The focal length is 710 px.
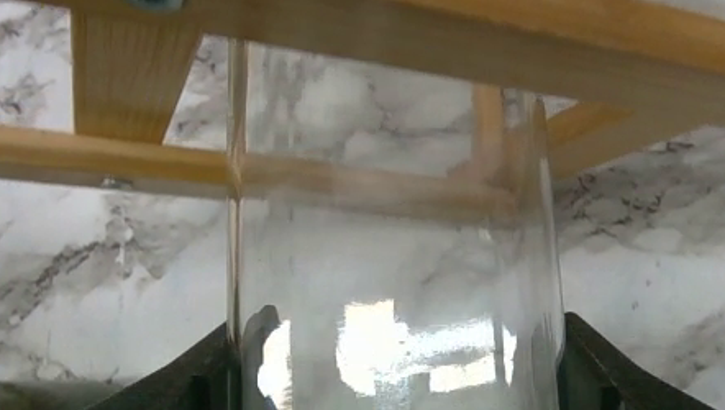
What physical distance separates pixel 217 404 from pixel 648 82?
80 mm

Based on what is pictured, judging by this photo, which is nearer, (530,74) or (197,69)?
(530,74)

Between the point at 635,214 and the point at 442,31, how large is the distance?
0.136m

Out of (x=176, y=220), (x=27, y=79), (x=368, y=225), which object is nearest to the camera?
(x=368, y=225)

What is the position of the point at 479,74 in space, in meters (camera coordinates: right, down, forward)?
(0.018, -0.019, 0.105)

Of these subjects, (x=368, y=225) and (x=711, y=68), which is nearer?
(x=711, y=68)

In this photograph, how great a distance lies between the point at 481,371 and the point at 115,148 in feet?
0.333

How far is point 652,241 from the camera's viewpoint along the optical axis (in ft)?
0.664

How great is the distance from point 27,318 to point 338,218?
0.230 m

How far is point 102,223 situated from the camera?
300 millimetres

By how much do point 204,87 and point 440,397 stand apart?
203 mm

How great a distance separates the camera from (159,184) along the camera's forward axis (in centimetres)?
18.3

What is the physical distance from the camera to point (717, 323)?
0.622ft

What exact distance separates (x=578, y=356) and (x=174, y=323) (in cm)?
19.4

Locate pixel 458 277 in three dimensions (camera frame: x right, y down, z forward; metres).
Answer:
(0.017, 0.013, 0.124)

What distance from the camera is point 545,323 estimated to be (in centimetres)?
12.7

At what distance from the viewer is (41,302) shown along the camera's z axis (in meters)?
0.307

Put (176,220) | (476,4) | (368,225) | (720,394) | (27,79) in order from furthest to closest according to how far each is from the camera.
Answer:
(27,79), (176,220), (720,394), (368,225), (476,4)

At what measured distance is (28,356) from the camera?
0.995ft

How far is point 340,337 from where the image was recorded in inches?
4.86

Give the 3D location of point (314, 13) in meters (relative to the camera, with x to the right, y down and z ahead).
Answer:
(-0.006, -0.024, 0.090)

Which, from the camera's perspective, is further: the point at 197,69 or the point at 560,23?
the point at 197,69

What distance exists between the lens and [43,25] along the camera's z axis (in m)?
0.342
